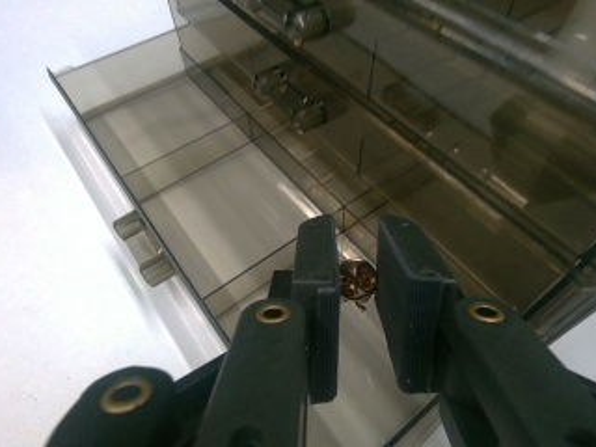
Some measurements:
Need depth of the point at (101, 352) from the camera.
Around 15 cm.
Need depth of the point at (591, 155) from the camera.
Around 8 cm.
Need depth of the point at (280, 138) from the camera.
Around 19 cm.
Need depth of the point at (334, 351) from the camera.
Around 7 cm.
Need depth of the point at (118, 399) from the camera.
Around 6 cm.
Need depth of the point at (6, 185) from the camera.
Around 20 cm.
